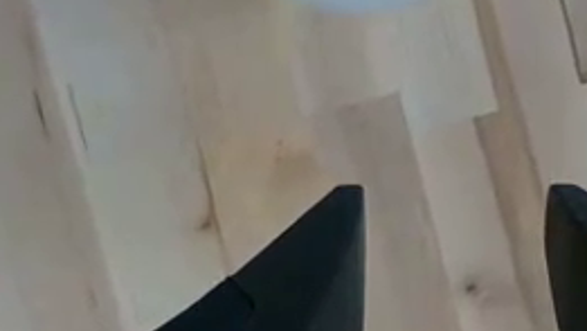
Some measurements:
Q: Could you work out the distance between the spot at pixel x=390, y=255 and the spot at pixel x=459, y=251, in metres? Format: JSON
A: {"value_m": 0.032}
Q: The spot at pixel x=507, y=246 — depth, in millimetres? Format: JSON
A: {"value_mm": 327}
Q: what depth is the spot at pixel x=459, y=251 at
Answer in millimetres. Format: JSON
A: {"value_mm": 324}
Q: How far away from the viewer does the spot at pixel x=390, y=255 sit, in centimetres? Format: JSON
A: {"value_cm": 31.9}
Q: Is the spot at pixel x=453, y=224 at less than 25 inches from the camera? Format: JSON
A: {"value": true}
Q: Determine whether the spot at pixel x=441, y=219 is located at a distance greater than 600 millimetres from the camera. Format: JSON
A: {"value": false}
